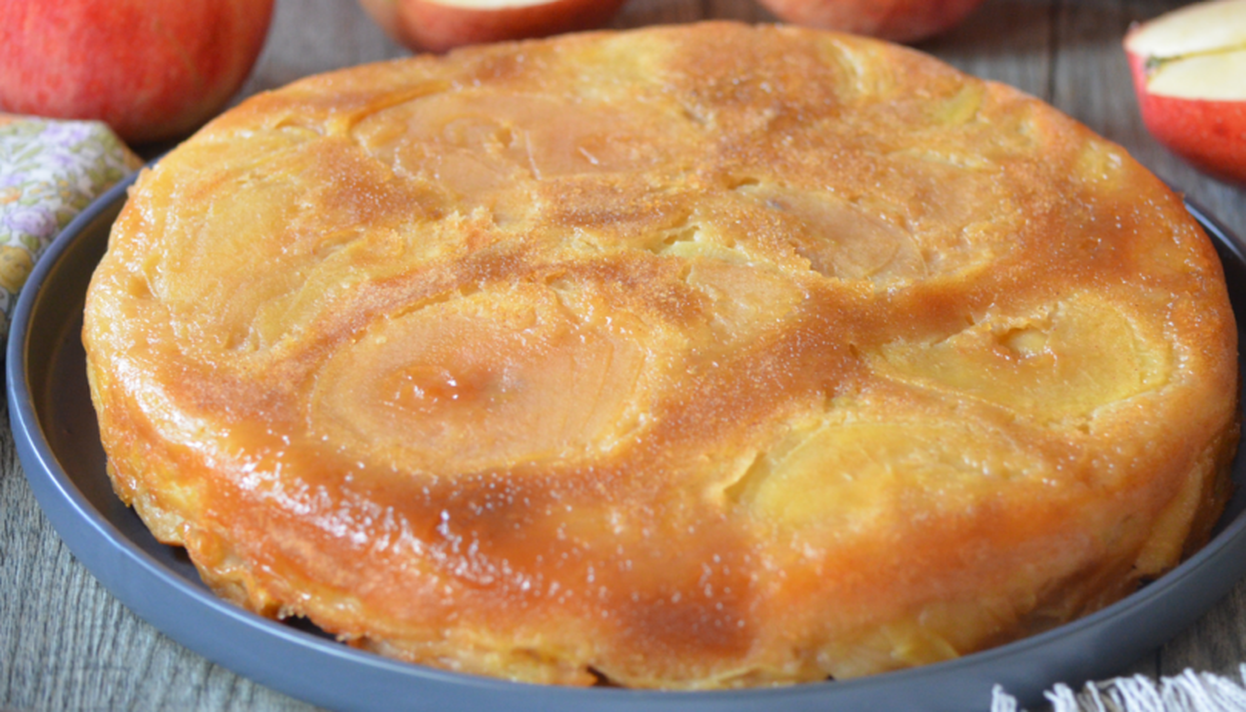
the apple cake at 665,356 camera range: 376 mm
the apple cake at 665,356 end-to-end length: 240 mm
